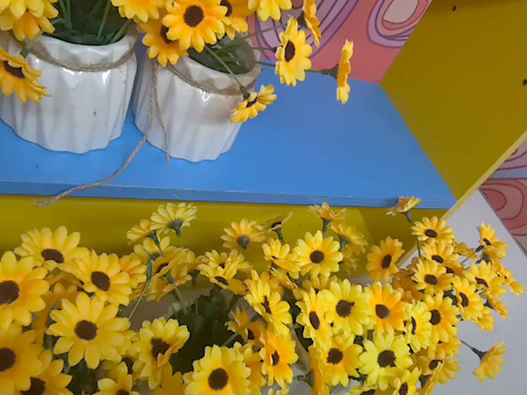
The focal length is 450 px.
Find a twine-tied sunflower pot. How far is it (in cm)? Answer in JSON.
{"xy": [73, 120], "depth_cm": 30.0}
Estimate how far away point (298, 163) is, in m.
0.43
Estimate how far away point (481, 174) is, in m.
0.48
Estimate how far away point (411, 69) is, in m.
0.57
